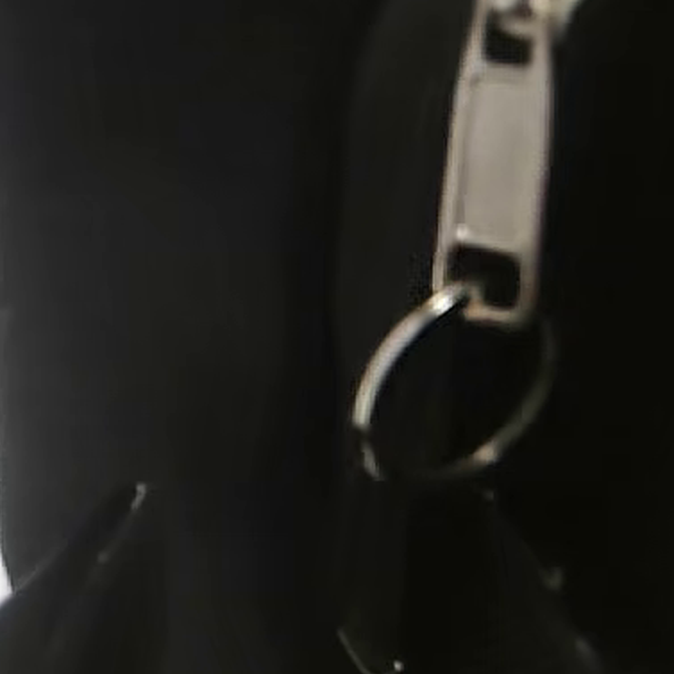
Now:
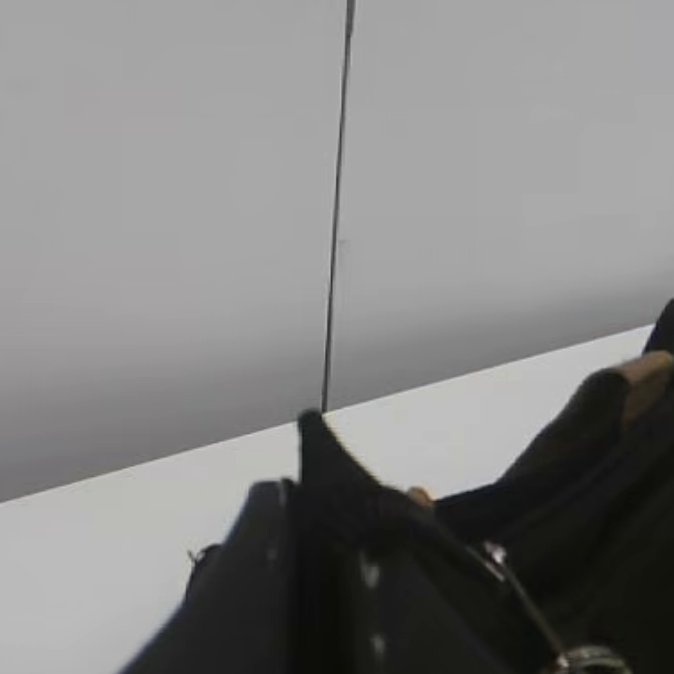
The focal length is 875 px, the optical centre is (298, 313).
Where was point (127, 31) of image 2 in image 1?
out of view
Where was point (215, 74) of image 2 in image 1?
out of view
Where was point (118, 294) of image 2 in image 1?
out of view
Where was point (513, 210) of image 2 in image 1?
out of view
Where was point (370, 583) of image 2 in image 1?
on the gripper
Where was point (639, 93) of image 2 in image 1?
out of view
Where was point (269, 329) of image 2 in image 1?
out of view
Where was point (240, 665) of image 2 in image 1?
on the gripper
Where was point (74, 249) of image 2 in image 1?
out of view
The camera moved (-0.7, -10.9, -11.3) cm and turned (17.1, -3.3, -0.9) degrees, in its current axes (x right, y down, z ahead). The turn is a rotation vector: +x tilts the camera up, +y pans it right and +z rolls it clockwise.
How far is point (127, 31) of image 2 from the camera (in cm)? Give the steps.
In image 1: out of view, so can't triangulate
Depth by eye ≈ 52.7 cm
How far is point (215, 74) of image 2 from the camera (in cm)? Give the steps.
In image 1: out of view, so can't triangulate
Depth by eye ≈ 56.4 cm
